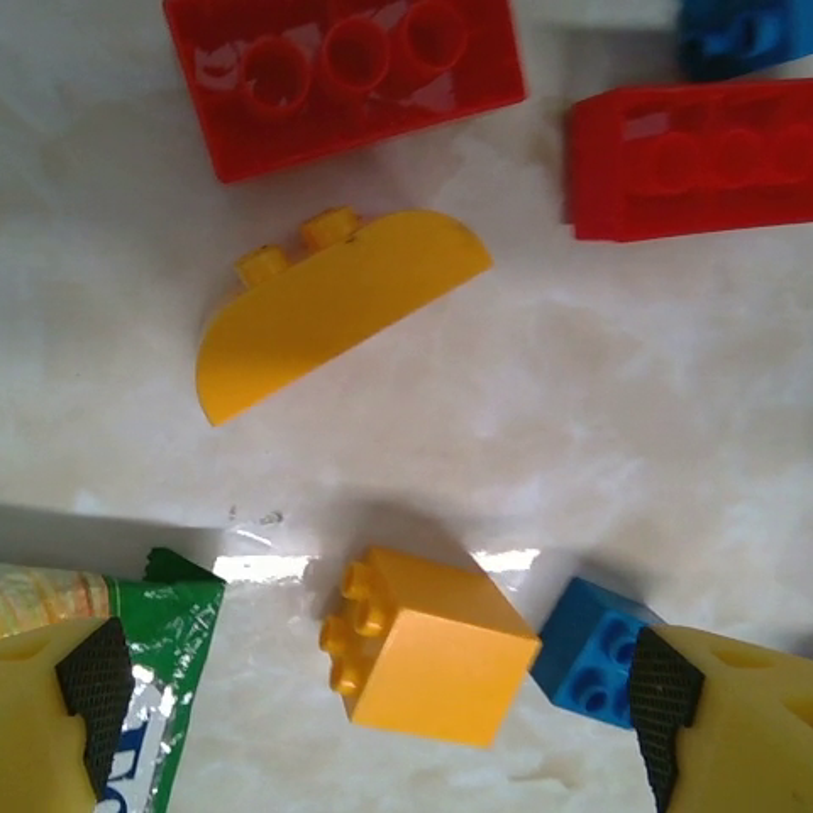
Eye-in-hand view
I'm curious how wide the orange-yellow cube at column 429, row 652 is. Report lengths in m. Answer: 0.052 m
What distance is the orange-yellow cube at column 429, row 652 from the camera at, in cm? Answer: 15.2 cm
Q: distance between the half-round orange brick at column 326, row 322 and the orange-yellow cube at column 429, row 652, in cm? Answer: 7.9 cm
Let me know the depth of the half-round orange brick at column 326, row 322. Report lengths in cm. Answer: 12.6 cm
